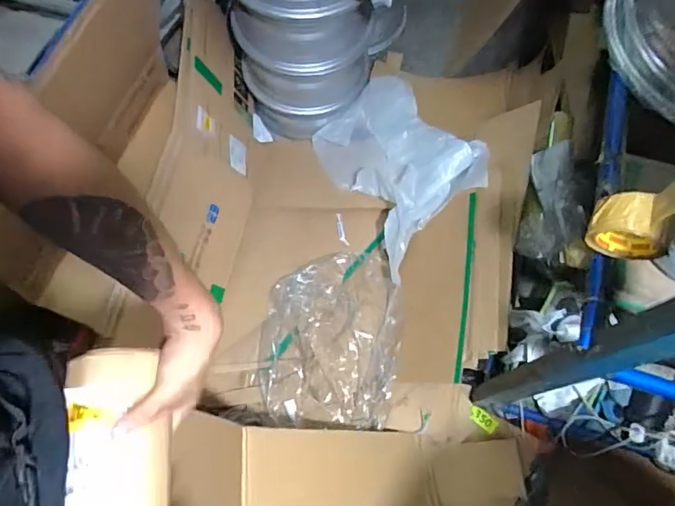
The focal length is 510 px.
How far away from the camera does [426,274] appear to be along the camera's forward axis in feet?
4.722

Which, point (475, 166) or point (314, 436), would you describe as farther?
point (475, 166)

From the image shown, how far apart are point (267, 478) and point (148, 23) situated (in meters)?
1.363

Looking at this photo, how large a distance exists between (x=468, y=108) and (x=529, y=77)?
19.9 centimetres

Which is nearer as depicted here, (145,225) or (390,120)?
(145,225)

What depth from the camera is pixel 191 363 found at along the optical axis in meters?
0.474

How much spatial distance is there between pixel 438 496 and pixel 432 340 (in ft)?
1.262

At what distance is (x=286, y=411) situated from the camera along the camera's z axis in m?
1.358

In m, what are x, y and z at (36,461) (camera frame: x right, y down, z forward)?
(-0.242, 0.168, 0.408)

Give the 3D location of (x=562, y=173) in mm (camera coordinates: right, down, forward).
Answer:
(611, -218, 1380)

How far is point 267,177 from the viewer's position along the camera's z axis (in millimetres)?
1630

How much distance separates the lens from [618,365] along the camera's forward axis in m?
0.724

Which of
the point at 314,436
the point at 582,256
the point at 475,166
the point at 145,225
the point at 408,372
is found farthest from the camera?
the point at 475,166

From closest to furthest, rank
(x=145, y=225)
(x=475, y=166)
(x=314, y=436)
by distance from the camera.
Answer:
(x=145, y=225) → (x=314, y=436) → (x=475, y=166)

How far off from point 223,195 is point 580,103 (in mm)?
1076

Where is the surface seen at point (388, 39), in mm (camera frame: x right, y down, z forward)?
(191, -807, 1918)

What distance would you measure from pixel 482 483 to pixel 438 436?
0.150 metres

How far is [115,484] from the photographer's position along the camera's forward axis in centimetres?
43.3

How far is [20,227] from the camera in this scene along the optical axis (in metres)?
1.252

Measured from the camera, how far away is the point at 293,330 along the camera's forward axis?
1.420 meters

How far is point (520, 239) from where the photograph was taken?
132.2 cm

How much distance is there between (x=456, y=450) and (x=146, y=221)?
44.84 inches
